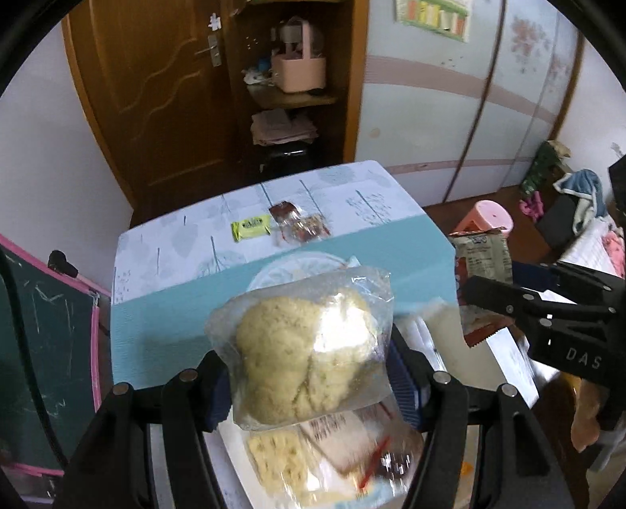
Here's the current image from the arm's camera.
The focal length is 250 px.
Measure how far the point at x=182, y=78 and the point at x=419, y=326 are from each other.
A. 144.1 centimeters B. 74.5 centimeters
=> A
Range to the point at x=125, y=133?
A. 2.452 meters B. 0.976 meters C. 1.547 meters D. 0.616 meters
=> B
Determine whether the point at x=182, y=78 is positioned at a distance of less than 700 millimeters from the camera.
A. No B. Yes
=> A
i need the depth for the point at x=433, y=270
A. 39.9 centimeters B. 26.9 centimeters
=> A
